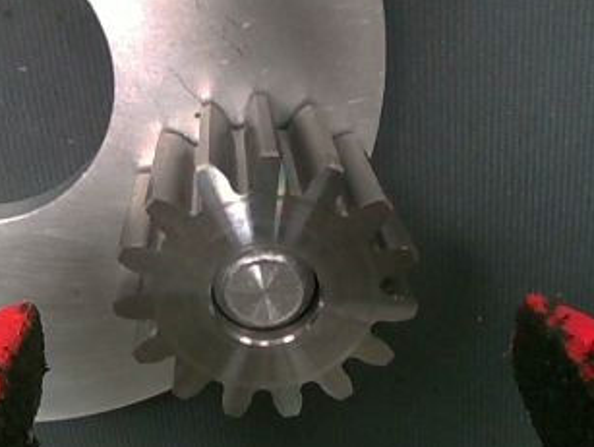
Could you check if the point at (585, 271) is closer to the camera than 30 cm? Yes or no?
Yes.
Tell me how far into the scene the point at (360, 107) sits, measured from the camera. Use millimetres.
Roughly 121 mm.
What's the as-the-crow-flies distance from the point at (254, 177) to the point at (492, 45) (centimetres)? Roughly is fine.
About 5 cm, straight-line.
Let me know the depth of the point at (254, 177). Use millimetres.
I'd say 97 mm.
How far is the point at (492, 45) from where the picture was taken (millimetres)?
125 mm.
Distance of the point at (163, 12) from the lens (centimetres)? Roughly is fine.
Its depth is about 11 cm.
